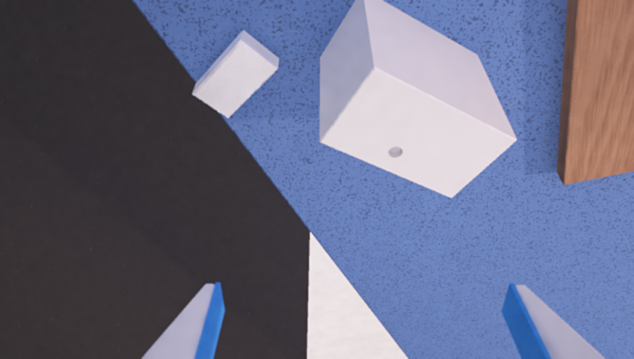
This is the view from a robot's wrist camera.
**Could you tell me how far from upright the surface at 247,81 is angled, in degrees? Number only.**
90

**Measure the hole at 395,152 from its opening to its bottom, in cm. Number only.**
0.3

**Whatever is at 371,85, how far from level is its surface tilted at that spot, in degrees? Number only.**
0

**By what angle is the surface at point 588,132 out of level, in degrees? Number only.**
0

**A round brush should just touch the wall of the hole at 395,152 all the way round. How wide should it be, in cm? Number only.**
0.6

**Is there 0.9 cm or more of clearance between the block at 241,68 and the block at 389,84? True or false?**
True

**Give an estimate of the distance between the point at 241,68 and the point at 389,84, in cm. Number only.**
8.4

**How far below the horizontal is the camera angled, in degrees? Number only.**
45

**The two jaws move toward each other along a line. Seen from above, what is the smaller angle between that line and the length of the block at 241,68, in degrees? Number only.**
46

